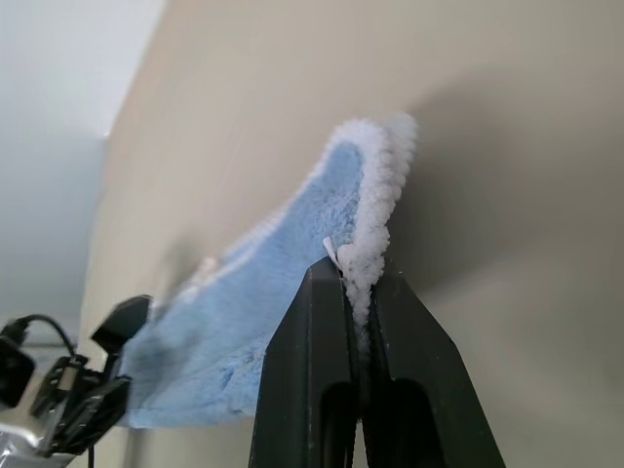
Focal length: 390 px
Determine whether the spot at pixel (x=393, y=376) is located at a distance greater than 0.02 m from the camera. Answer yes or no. yes
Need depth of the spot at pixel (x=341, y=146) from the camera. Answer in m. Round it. 0.11 m
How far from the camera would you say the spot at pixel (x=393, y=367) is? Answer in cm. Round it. 6 cm
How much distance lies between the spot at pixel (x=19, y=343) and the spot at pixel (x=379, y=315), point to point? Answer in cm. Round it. 35 cm
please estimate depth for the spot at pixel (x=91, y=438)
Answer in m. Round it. 0.28 m
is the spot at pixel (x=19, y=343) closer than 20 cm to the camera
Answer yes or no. no
